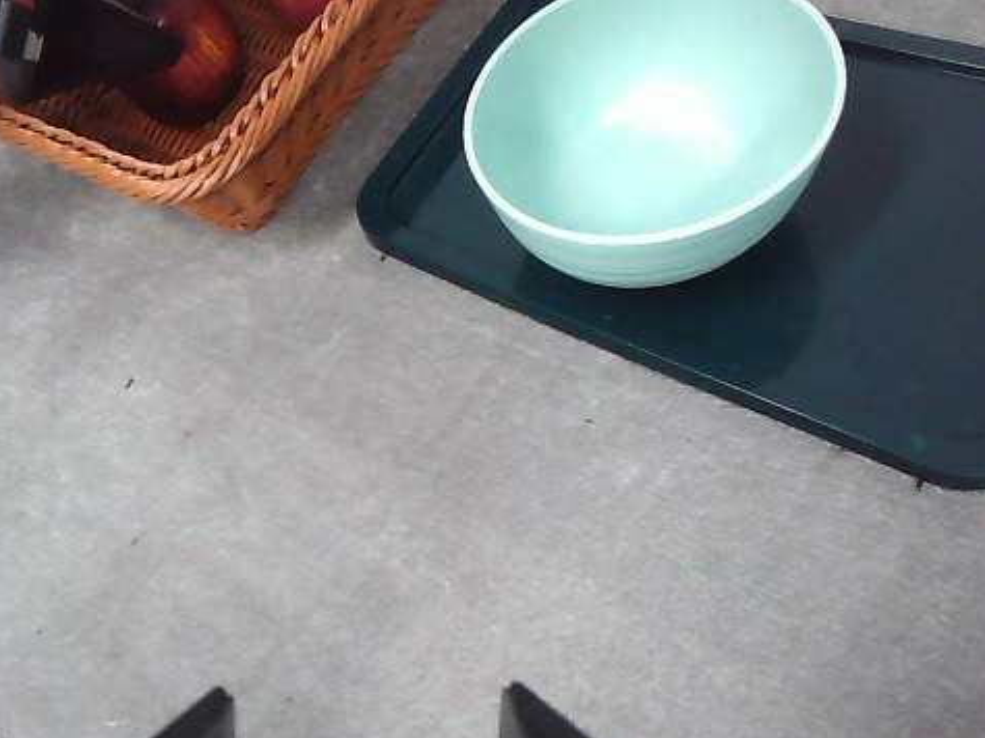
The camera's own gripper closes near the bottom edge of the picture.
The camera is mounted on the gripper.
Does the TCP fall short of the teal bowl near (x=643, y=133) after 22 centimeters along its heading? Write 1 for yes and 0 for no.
1

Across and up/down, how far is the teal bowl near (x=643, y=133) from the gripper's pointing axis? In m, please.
Right 0.108 meters, up 0.070 meters.

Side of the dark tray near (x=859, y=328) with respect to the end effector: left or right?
Right.

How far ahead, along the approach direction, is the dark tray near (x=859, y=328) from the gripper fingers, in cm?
20.6 centimeters.

